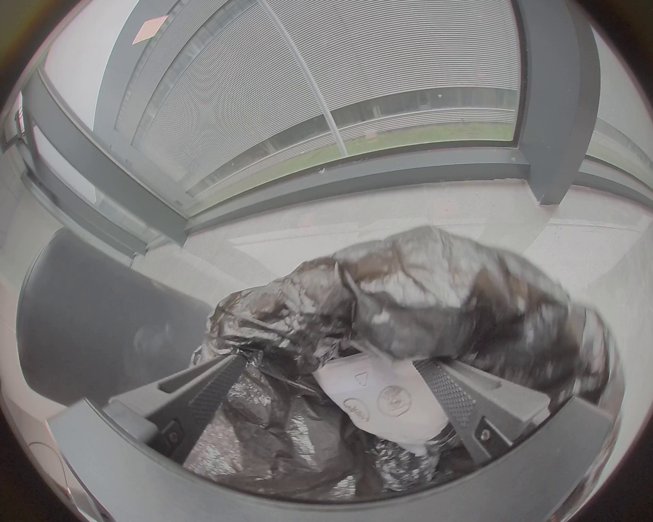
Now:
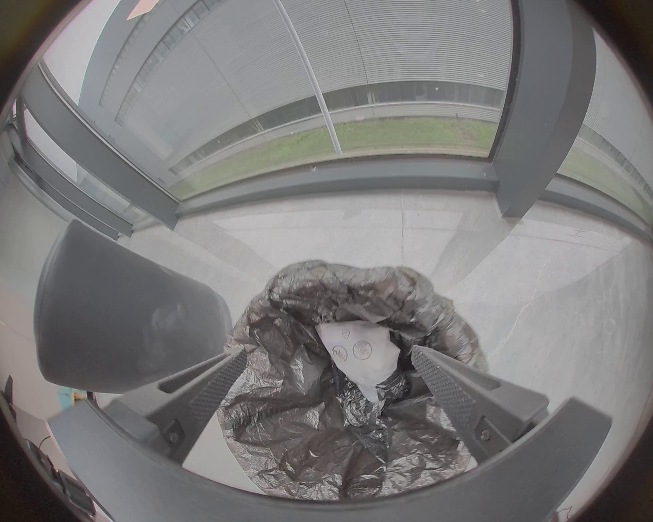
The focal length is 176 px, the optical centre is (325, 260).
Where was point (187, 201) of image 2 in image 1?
[196, 217]
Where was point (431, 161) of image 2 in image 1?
[451, 150]
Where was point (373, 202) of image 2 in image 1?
[392, 200]
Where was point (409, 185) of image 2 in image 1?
[431, 177]
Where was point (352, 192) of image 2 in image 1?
[366, 192]
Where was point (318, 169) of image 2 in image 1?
[328, 170]
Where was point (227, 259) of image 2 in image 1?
[232, 274]
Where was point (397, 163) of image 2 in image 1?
[415, 156]
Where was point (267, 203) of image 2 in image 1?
[274, 213]
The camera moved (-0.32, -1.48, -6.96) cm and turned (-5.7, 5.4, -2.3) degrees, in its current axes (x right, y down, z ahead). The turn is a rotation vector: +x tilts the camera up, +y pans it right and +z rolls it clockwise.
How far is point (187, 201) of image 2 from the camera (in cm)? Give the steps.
In image 1: (196, 217)
Lens distortion: too large to triangulate
Depth ≈ 75.3 cm
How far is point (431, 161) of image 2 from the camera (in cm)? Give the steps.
In image 1: (451, 150)
Lens distortion: too large to triangulate
Depth ≈ 38.1 cm
